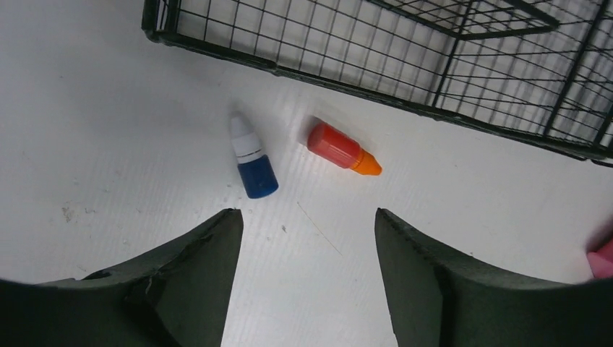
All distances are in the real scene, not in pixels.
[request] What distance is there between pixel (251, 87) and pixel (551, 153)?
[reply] About 30.6 cm, straight-line.
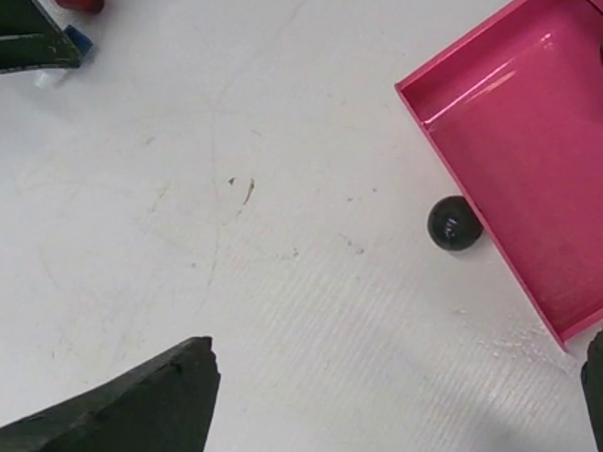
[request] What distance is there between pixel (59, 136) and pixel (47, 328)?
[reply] About 14.7 cm, straight-line.
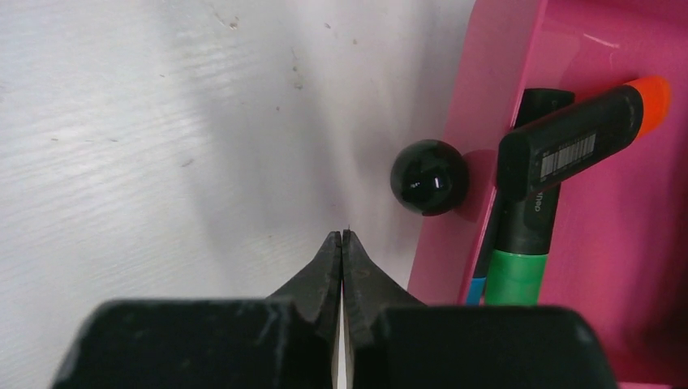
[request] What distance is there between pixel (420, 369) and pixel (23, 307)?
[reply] About 22.6 cm, straight-line.
